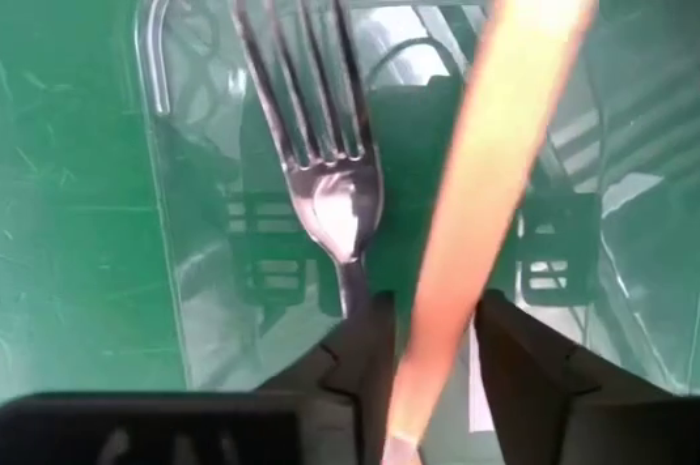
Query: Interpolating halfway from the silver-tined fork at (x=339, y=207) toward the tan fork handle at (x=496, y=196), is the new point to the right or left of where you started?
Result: Right
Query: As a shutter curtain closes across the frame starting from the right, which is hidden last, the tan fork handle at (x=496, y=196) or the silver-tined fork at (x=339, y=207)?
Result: The silver-tined fork
